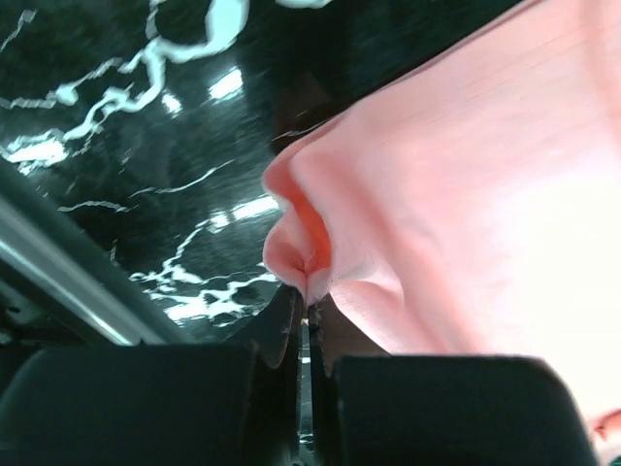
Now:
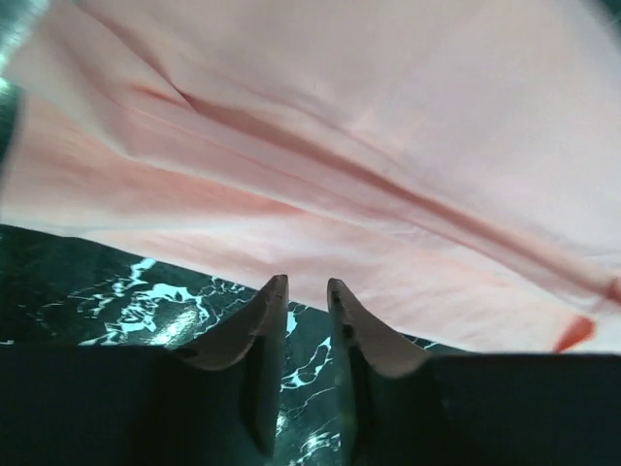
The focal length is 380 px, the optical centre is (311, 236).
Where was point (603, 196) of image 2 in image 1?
out of view
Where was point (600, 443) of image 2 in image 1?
on the gripper
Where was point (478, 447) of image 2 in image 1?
on the gripper
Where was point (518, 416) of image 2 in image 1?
on the gripper
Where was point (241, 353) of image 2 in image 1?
on the gripper
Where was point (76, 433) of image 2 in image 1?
on the gripper
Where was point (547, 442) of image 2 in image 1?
on the gripper
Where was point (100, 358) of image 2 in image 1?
on the gripper
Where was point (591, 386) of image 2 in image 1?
on the gripper
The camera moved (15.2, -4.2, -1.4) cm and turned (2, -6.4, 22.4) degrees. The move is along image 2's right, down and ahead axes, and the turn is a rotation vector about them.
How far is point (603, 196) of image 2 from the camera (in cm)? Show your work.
In image 1: out of view, so can't triangulate
Estimated depth ≈ 25.6 cm
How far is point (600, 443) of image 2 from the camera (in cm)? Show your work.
In image 1: it moves with the camera, so can't triangulate
Estimated depth ≈ 2.9 cm
